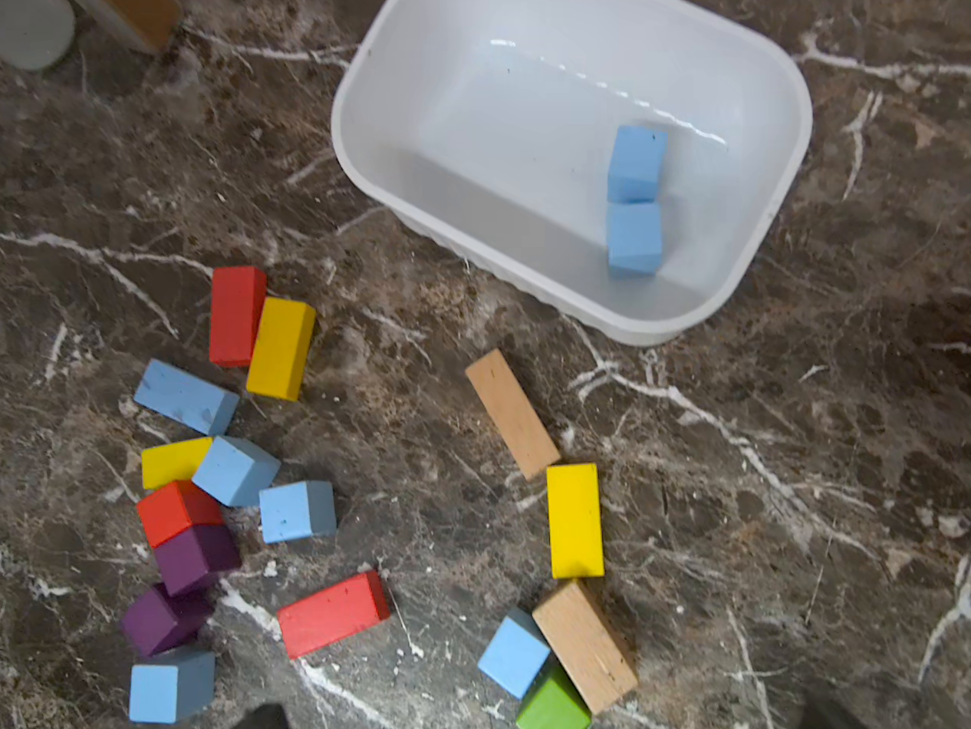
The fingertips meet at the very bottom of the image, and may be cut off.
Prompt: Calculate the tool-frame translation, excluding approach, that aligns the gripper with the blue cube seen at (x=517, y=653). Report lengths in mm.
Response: 15 mm left; 136 mm down

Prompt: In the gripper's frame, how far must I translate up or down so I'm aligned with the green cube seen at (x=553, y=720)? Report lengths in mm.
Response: 160 mm down

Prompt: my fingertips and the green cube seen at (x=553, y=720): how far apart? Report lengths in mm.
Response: 200 mm

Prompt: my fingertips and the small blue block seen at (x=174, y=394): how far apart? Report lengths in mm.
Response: 347 mm

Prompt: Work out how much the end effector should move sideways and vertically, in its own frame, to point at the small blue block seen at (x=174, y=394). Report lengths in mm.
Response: 242 mm left; 40 mm down

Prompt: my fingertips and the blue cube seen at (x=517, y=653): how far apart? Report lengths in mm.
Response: 194 mm

